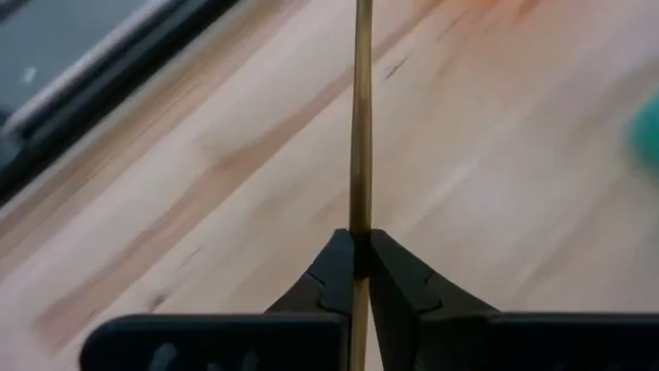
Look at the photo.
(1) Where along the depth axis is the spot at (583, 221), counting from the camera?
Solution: ~18.0 cm
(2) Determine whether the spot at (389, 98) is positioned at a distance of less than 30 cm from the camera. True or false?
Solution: true
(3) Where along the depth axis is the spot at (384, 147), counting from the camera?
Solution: ~19.3 cm
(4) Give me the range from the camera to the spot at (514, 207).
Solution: ~18.4 cm
